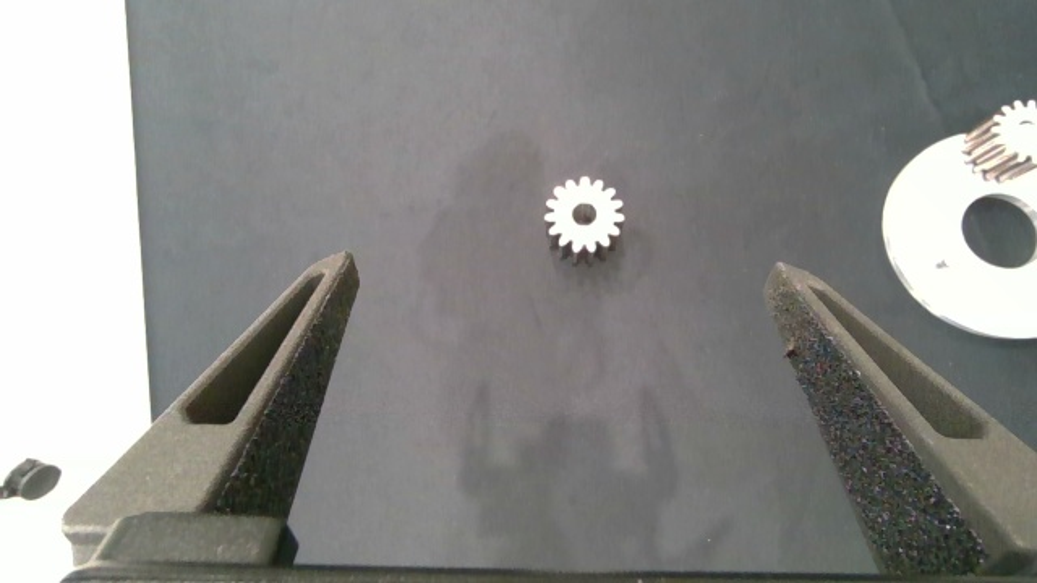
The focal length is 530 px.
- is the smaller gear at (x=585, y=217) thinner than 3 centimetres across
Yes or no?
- No
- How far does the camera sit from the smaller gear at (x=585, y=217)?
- 35.9 centimetres
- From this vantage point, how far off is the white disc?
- 33.6 centimetres
